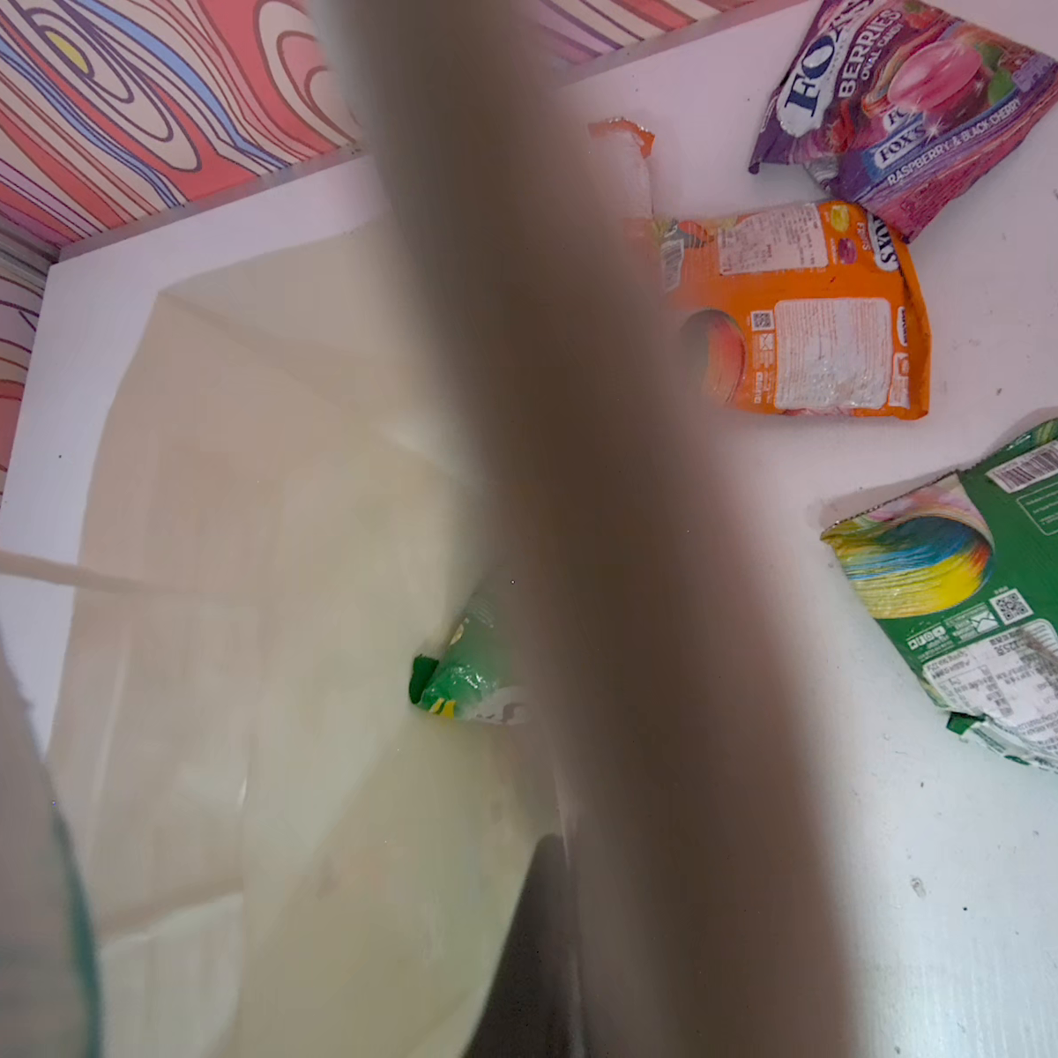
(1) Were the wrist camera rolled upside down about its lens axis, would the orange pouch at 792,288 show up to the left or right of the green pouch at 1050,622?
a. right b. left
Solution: a
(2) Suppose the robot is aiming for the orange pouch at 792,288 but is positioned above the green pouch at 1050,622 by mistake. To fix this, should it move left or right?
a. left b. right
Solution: a
